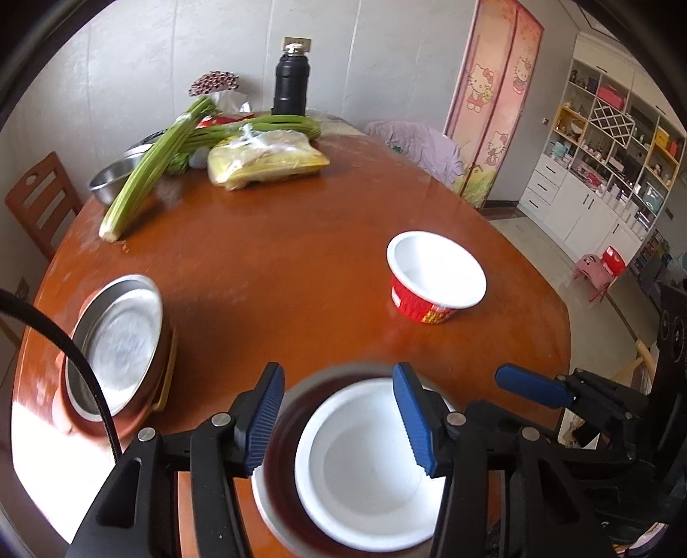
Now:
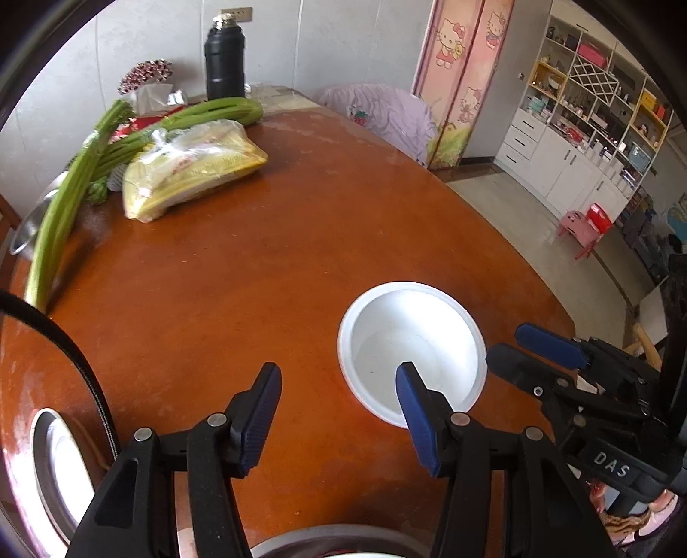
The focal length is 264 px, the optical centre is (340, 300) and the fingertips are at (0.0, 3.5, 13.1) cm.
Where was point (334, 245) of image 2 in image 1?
[375, 232]
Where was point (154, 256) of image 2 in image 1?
[230, 214]
